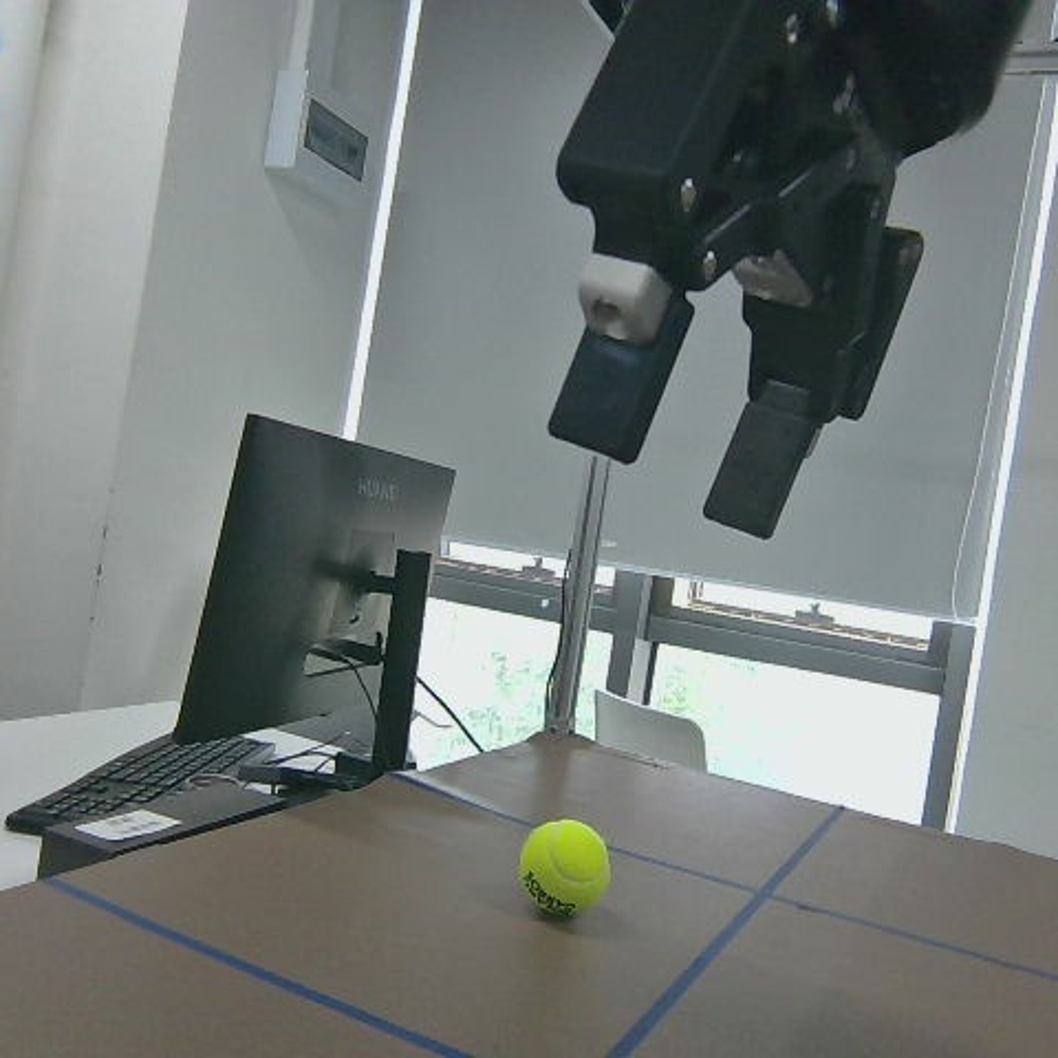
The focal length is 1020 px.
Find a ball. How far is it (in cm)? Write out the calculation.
Pixel: (565, 865)
Opposite edges: (564, 821), (564, 915)
Apparent span = 915 - 821 = 94 px
Actual span ≈ 6.7 cm
Depth = focal length * actual span / apparent span = 1020 * 6.7 / 94 = 72.7 cm
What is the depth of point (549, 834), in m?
0.77
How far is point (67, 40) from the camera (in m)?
2.13
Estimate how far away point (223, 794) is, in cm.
102.1
